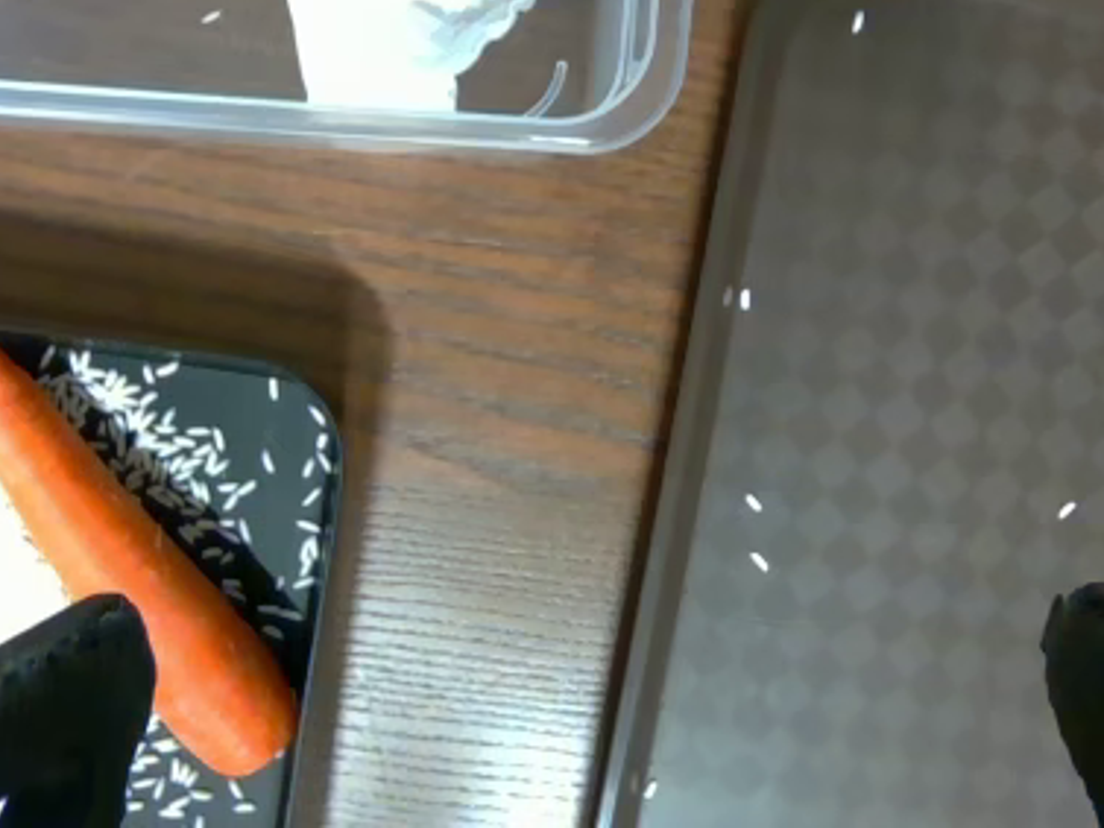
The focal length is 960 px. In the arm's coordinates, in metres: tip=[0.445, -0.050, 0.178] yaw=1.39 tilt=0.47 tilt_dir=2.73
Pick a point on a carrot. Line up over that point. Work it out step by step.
Carrot: pixel (226, 700)
Going straight down, the gripper lands at: (523, 417)
Gap right in the image ≈ -0.077 m
Gap up in the image ≈ -0.072 m
Image right, in the arm's axes = (cos(yaw), sin(yaw)) = (cos(1.39), sin(1.39)) = (0.180, 0.984)
Image up, in the arm's axes = (-sin(yaw), cos(yaw)) = (-0.984, 0.180)
Move = gap right × image right + gap up × image up = -0.077 × (0.180, 0.984) + (-0.072) × (-0.984, 0.180) = (0.057, -0.089) m
Goal = tip + move = (0.445, -0.050) + (0.057, -0.089) = (0.502, -0.139) m
Length of the move = √(0.057² + (-0.089)²) = 0.106 m
Lined up before moving (within 0.02 m)? 0.106 ≥ 0.02, so no
